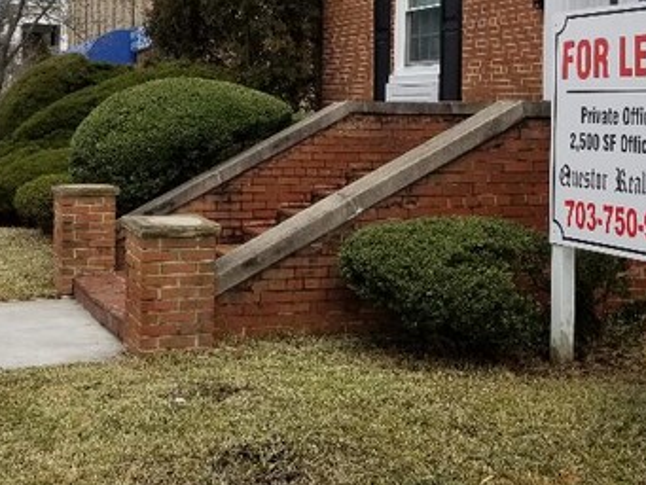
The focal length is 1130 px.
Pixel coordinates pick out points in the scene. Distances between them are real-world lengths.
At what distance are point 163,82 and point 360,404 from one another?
221 inches

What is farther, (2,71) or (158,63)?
(2,71)

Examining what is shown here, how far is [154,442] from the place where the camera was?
4.68 meters

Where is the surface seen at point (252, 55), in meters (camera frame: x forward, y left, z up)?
(13.20, 0.83, 2.21)

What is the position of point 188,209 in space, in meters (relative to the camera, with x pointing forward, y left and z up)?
(8.67, 1.04, 0.26)

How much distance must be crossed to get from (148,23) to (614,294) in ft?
30.9

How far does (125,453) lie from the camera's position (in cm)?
455

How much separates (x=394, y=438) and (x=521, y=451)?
0.50 metres

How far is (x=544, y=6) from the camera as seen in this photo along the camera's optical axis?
906 centimetres

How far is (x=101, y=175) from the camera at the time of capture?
31.2ft

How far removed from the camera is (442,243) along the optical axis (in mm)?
6099

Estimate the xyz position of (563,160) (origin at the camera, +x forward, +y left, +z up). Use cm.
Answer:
(580, -120, 42)

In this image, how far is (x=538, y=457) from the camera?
4569 millimetres

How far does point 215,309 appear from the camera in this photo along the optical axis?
6.43m

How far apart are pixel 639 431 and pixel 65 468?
92.6 inches

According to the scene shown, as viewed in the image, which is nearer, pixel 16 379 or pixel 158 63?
pixel 16 379

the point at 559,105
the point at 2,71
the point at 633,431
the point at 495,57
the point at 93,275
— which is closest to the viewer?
the point at 633,431

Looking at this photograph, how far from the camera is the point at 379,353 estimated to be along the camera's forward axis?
6.36 m

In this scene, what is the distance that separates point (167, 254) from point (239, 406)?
1.32m

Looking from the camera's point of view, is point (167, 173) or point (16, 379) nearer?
point (16, 379)

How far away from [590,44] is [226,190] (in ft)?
12.7

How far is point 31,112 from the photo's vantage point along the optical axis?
14782 millimetres

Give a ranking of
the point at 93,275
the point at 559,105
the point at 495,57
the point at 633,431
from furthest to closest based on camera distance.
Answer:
the point at 495,57 > the point at 93,275 > the point at 559,105 > the point at 633,431
